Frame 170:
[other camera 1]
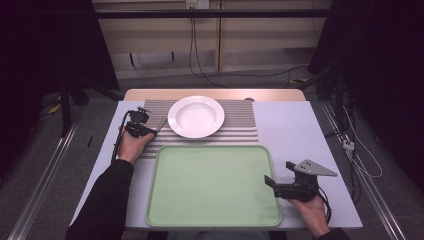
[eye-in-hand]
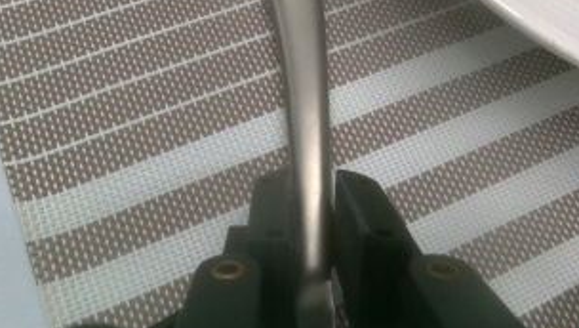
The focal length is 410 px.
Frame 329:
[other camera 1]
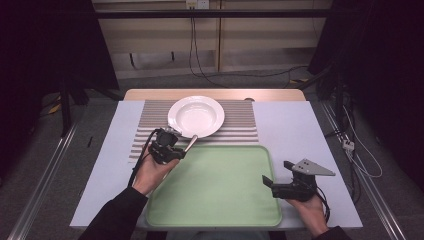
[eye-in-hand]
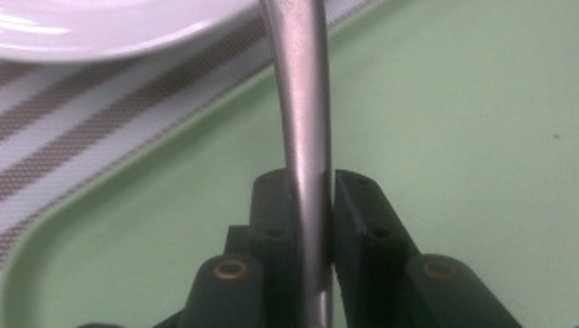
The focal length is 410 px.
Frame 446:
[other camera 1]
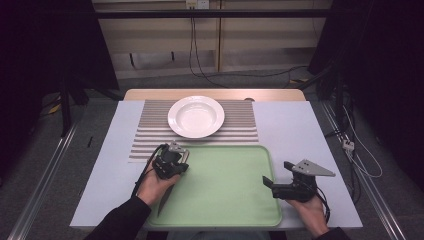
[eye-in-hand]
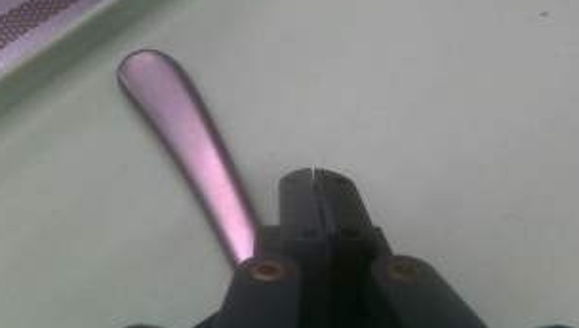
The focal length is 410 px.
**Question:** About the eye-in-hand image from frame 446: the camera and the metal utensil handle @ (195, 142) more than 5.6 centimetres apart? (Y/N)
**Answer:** Y

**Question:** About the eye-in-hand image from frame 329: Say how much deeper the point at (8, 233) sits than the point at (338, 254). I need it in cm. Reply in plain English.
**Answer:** 5.5 centimetres.

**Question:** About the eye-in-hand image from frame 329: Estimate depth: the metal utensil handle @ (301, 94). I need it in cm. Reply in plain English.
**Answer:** Its depth is about 9.8 centimetres.

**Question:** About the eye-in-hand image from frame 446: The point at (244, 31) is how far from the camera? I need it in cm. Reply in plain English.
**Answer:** 13.1 centimetres.

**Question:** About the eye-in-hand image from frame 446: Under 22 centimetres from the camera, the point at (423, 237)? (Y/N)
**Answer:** Y

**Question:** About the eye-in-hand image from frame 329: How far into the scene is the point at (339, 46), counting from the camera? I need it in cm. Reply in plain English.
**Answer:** 17.8 centimetres, roughly.

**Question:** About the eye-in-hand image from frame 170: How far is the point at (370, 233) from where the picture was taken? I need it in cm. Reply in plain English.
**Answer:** Close to 7.3 centimetres.

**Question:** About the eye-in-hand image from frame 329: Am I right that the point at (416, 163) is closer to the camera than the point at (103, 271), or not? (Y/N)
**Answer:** N

